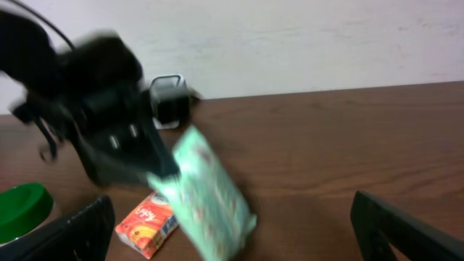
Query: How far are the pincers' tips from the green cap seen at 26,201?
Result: Approximately 28.0 centimetres.
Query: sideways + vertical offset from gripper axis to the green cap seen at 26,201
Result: Left 22.5 centimetres and down 10.8 centimetres.
